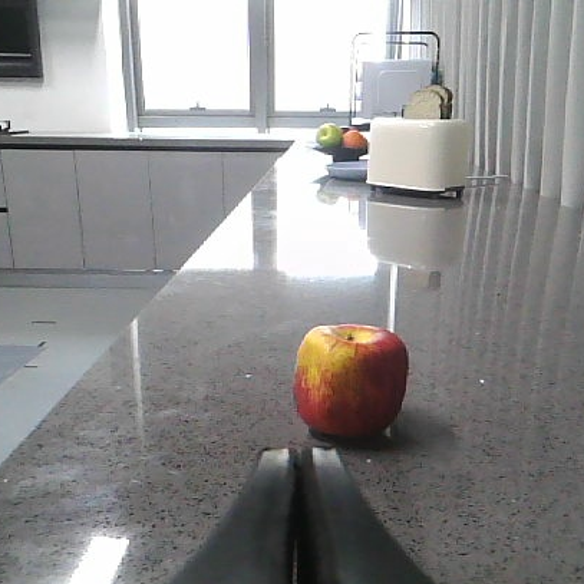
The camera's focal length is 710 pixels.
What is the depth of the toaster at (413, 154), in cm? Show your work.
True span ≈ 23.1 cm
Endpoints: (369, 152), (469, 157)
Apparent span = √((469 - 369)² + (157 - 152)²) = 100 px
Depth = focal length × true span / apparent span = 710 × 23.1 / 100 = 164.0 cm
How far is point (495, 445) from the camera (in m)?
0.428
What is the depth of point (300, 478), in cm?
11.2
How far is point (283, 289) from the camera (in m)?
0.791
